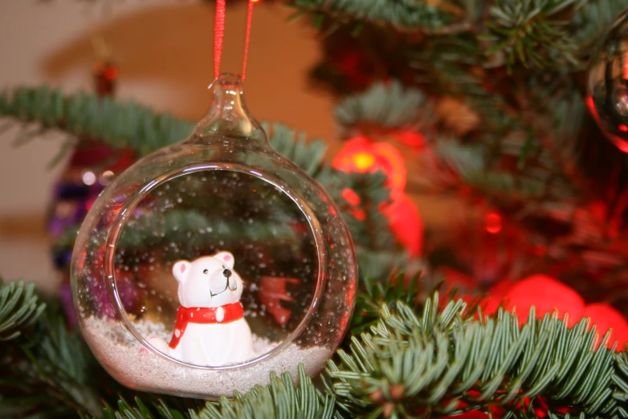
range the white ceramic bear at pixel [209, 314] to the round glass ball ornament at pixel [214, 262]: 0.015m
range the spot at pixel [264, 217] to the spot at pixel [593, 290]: 0.130m
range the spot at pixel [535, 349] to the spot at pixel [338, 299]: 0.055m
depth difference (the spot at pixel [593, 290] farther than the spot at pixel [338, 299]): 0.082m
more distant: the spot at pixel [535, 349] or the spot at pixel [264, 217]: the spot at pixel [264, 217]
